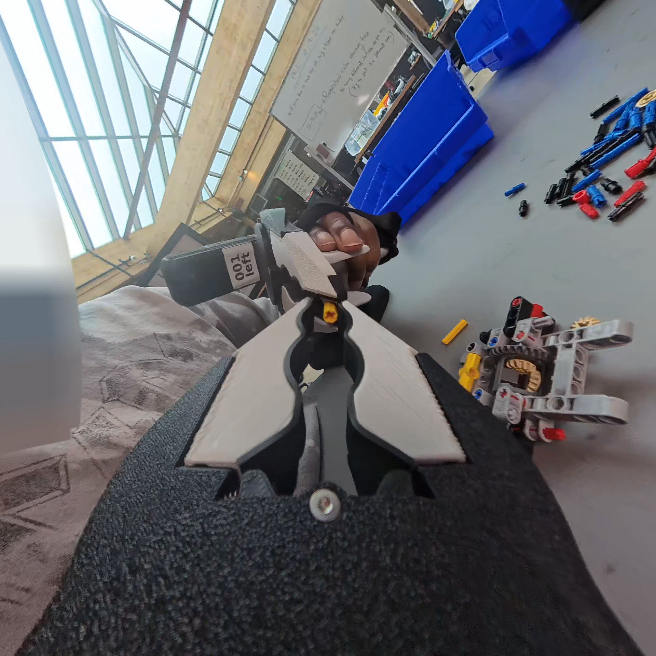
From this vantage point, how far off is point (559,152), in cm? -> 23.5 cm.
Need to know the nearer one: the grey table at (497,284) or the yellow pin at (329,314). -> The yellow pin.
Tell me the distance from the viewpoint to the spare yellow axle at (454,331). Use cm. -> 21.3 cm.
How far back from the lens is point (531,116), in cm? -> 31.4 cm.
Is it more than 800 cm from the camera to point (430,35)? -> No.
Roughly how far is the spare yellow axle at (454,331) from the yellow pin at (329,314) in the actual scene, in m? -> 0.119 m.
